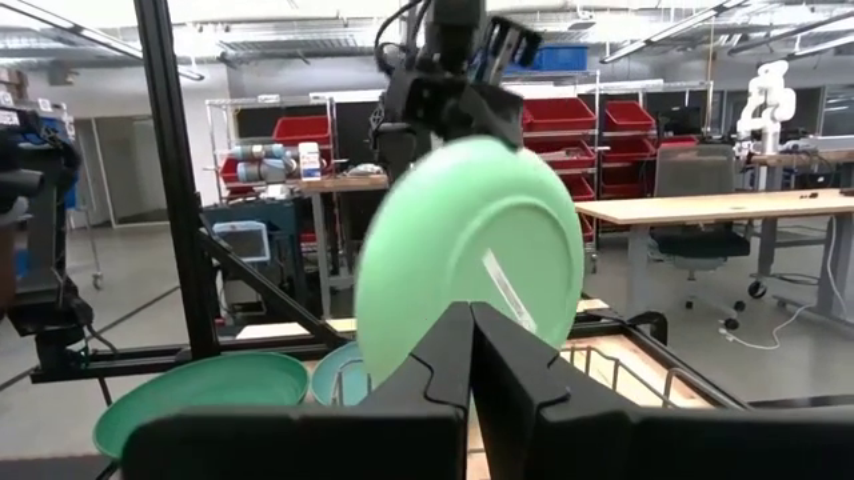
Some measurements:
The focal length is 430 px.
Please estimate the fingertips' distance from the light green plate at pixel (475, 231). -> approx 20.2 centimetres
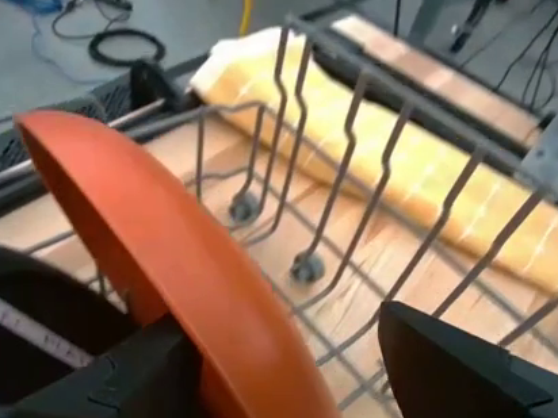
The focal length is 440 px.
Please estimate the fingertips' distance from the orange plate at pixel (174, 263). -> approx 3.6 centimetres
